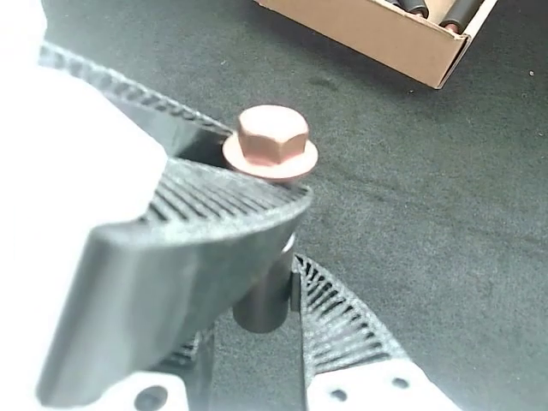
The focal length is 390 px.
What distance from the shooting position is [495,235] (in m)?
0.204

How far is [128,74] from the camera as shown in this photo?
250 millimetres

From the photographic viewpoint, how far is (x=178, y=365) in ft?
0.275

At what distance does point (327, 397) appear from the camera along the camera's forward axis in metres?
0.074

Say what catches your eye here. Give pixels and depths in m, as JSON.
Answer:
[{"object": "black sleeve", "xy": [265, 299], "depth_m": 0.116}]

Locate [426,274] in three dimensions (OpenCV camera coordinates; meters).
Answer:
(0.077, 0.037, 0.193)

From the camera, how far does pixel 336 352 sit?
85mm

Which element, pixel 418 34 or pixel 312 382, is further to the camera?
pixel 418 34

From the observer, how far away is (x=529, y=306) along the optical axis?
0.610 feet

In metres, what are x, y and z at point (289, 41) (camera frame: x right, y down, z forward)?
(0.014, -0.110, 0.272)

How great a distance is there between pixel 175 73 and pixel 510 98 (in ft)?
0.712

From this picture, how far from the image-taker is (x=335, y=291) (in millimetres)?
105

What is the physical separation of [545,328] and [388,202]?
9.2 cm

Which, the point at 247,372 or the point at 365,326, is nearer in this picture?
the point at 365,326

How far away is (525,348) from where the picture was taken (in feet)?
0.581

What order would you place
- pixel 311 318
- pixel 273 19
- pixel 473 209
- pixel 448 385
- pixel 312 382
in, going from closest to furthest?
pixel 312 382 → pixel 311 318 → pixel 448 385 → pixel 473 209 → pixel 273 19

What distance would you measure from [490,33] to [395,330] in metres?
0.236

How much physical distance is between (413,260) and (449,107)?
111mm
